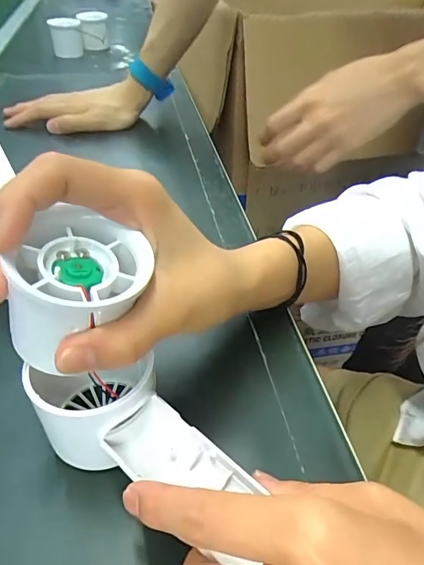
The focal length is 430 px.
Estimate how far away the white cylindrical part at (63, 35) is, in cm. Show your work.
Edge pixels: (65, 17), (65, 58)
Real span ≈ 7.1 cm
Span in the image = 58 - 17 = 41 px
Distance = focal length × real span / span in the image = 430 × 7.1 / 41 = 74.5 cm
